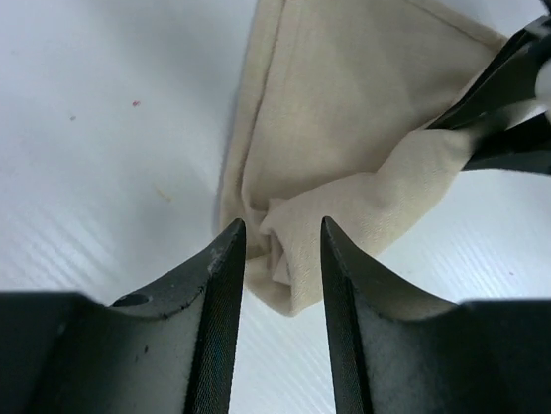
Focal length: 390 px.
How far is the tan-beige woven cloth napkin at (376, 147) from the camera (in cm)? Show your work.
Physical size ≈ 12.8 cm
Endpoints: (238, 108), (457, 171)
Size in pixels = sqrt((457 - 238)^2 + (171 - 108)^2) = 228 px
Depth = focal length * physical size / size in pixels = 390 * 12.8 / 228 = 21.9 cm
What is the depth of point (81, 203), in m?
0.183
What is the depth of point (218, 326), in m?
0.094
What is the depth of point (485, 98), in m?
0.193
